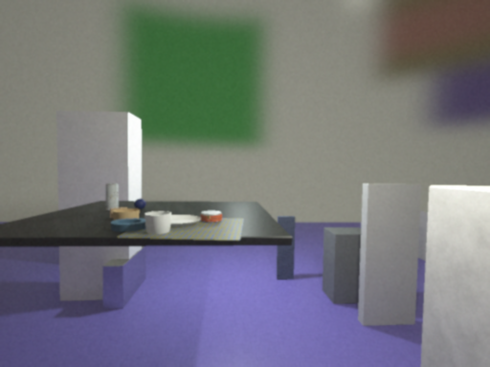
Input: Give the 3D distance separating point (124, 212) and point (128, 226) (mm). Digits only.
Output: 188
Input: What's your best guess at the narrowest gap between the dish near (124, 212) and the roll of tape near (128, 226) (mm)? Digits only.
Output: 72
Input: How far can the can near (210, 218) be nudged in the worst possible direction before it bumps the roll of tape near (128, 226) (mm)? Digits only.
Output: 200
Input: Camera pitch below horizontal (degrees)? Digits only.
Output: 3
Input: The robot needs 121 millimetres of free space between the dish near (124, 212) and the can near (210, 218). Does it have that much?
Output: Yes
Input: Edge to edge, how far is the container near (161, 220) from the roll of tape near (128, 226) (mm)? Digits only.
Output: 27
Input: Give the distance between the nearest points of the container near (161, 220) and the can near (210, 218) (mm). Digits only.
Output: 162
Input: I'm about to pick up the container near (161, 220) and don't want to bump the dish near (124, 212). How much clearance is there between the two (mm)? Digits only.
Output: 196
